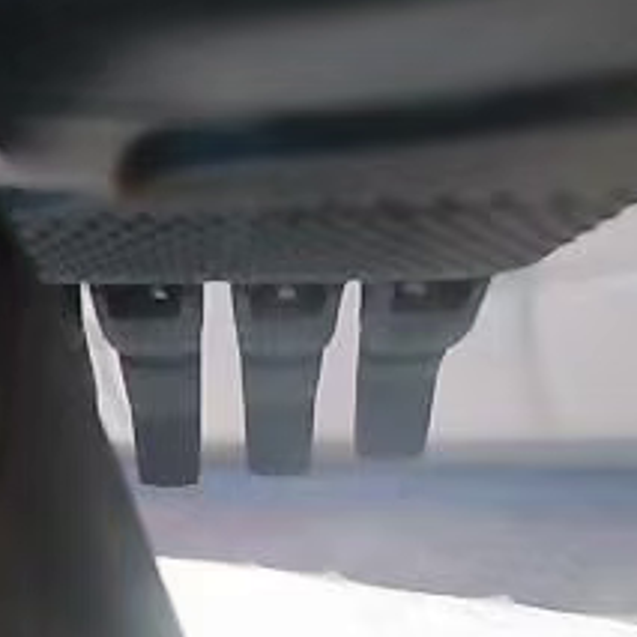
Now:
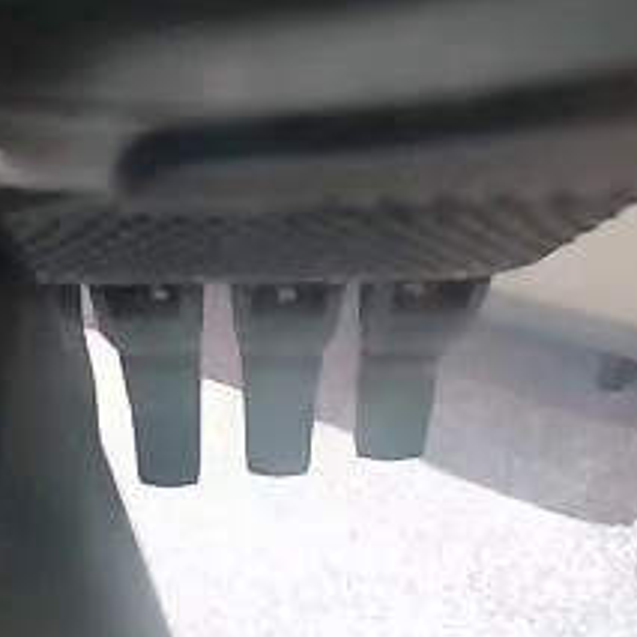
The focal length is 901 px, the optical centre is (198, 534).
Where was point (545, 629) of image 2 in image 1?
out of view
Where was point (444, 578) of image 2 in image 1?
out of view
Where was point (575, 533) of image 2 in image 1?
out of view
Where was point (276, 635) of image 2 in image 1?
out of view
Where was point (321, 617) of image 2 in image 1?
out of view
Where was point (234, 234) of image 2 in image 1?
on the gripper
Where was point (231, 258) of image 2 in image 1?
on the gripper
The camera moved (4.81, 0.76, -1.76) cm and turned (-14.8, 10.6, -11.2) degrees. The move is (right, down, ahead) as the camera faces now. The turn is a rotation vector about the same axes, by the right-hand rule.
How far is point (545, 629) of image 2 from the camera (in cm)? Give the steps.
In image 1: out of view, so can't triangulate
Depth ≈ 57.7 cm
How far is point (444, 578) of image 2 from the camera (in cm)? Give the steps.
In image 1: out of view, so can't triangulate
Depth ≈ 62.2 cm
